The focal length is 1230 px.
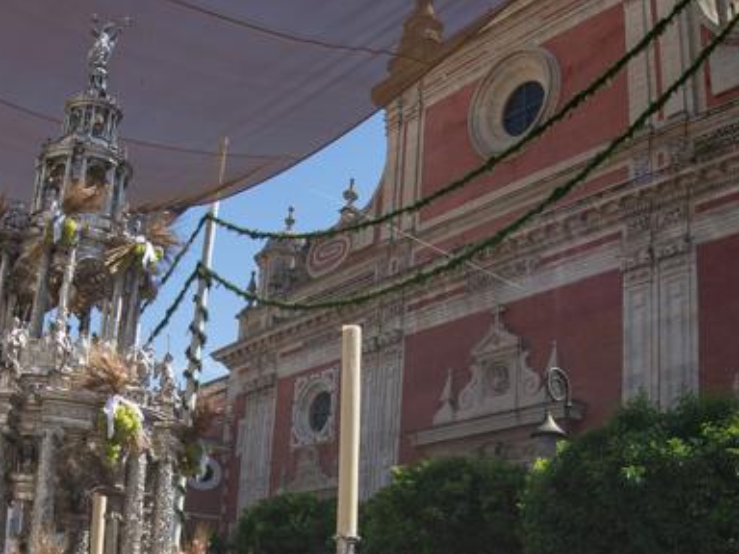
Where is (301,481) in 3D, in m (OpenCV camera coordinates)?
(-2.16, 6.52, 38.27)

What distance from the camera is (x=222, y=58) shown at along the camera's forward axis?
324 inches

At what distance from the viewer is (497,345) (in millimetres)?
32622

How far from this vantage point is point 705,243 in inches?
1144

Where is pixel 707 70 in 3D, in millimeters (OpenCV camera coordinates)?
(8518, -5141, 31529)

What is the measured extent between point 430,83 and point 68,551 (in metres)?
30.3

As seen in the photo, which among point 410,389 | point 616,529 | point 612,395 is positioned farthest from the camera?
point 410,389

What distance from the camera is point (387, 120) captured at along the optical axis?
38.4 metres

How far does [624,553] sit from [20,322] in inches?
661

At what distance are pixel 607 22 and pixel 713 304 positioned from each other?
30.1 ft

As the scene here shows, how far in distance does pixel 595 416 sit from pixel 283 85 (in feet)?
74.4

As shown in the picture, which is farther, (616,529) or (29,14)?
(616,529)

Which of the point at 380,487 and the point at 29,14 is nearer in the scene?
the point at 29,14

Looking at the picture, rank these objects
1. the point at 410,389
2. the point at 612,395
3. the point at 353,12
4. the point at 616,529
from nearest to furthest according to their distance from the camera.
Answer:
the point at 353,12 < the point at 616,529 < the point at 612,395 < the point at 410,389

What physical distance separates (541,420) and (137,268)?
2265 centimetres

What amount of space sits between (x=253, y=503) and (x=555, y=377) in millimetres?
13229

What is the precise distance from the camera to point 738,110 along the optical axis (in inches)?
1155

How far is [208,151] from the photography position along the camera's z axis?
961 centimetres

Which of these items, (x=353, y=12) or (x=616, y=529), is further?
(x=616, y=529)

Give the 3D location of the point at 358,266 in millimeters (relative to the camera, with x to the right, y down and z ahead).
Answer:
(-343, -269, 39551)

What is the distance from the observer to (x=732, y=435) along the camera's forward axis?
2295 cm

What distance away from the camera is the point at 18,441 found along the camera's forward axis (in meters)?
8.20

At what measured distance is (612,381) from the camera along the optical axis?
2975 cm
